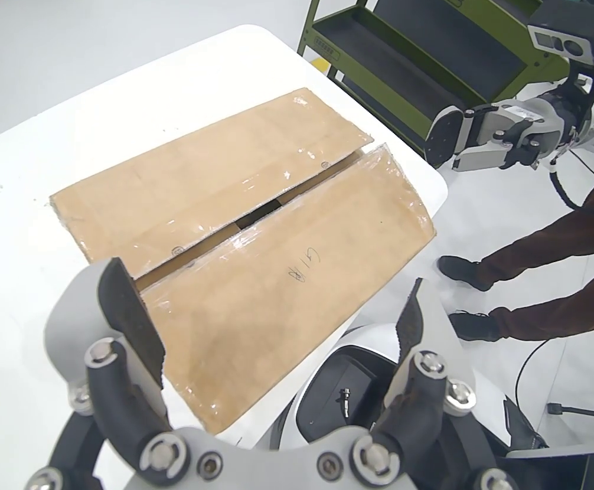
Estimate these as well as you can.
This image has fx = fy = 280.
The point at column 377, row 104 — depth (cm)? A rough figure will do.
142
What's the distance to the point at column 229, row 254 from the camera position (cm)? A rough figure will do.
24
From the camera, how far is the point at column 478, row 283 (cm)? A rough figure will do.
135
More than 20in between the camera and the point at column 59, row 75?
yes
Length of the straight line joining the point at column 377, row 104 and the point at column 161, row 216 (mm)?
1440
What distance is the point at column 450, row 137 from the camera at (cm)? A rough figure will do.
32
